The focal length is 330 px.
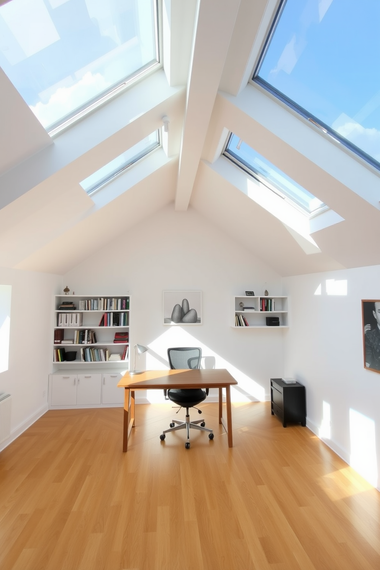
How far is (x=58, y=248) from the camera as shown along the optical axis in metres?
4.56

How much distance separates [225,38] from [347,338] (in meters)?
3.28

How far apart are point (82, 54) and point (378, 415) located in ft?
13.2

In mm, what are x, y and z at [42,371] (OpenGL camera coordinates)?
(-2357, -1379, -5285)

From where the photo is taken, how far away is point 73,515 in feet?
9.22

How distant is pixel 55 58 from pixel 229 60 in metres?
1.23

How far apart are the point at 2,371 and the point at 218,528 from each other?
3033 millimetres

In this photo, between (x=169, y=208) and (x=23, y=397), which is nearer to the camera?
(x=23, y=397)

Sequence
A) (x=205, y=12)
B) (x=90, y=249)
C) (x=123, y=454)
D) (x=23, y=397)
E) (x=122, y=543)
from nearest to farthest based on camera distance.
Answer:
(x=205, y=12)
(x=122, y=543)
(x=123, y=454)
(x=23, y=397)
(x=90, y=249)

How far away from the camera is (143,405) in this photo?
19.2 feet

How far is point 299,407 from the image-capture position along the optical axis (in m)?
4.87

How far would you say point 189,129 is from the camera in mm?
3232

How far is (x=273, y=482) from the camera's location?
331 centimetres

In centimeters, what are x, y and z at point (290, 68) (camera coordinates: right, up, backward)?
(75, 162, -248)

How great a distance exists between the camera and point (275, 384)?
521cm

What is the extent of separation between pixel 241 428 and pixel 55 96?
14.7 ft

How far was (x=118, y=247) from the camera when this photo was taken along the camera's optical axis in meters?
6.09

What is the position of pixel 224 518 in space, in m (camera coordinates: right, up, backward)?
(0.29, -1.96, -2.77)

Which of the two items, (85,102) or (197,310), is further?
(197,310)

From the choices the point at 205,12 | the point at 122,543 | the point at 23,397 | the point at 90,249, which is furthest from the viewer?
the point at 90,249

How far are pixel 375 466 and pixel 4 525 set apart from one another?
3380 mm

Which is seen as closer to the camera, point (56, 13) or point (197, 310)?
point (56, 13)

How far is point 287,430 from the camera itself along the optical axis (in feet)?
15.3
